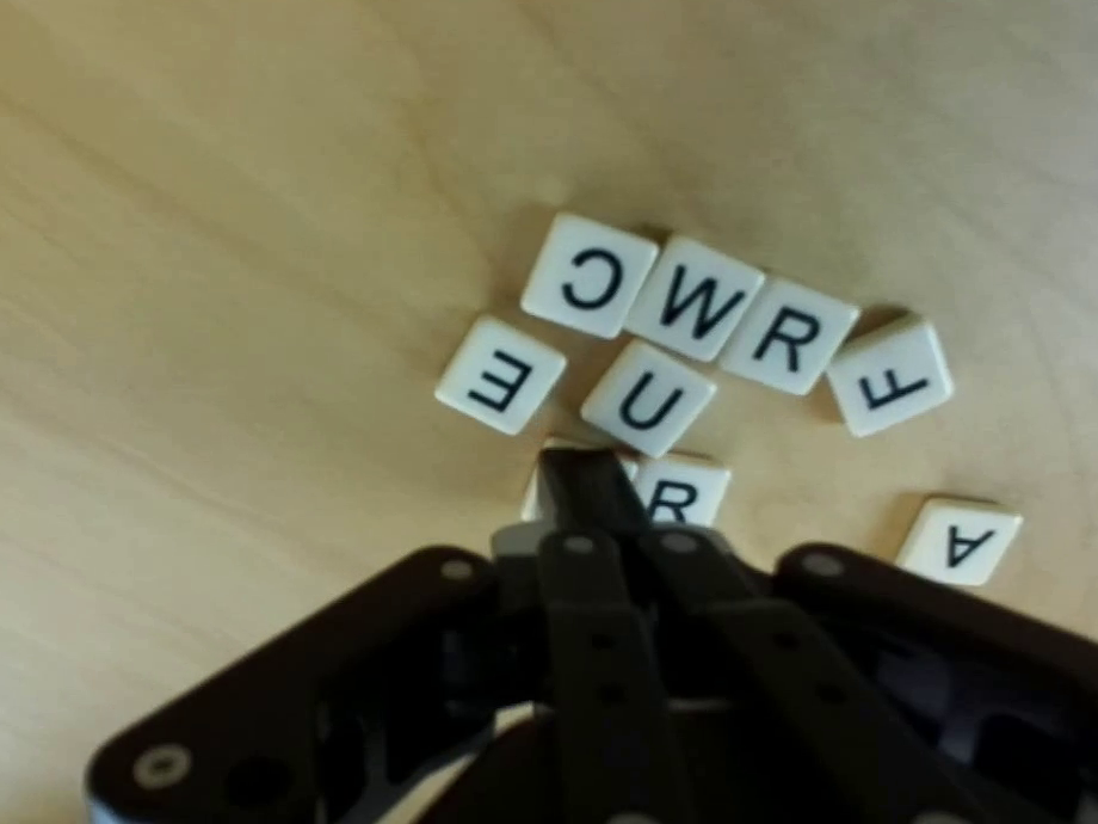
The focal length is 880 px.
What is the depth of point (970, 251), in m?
0.15
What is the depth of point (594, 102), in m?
0.14
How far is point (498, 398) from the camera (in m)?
0.16
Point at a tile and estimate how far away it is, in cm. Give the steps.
Pixel: (597, 258)
Endpoints: (570, 326), (607, 226)
Size in the image = sqrt((607 - 570)^2 + (326 - 226)^2) = 107 px
Real size: about 1.9 cm
Depth = focal length * real size / size in the image = 880 * 1.9 / 107 = 15.6 cm
